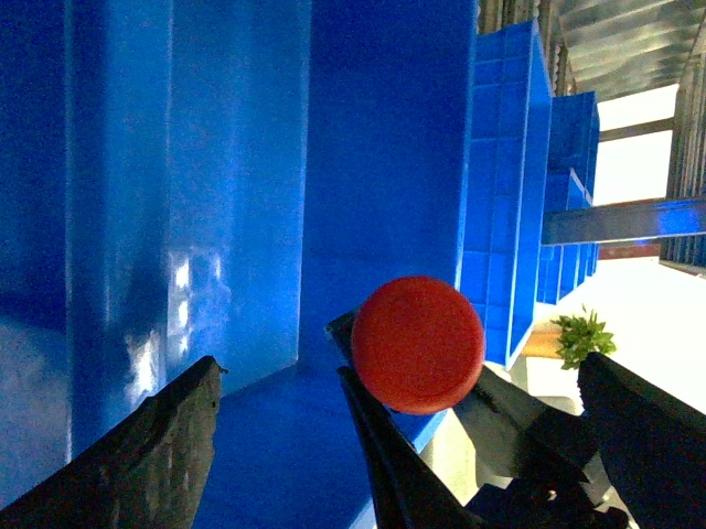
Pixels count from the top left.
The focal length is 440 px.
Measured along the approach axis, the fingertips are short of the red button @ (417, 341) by 1 cm.
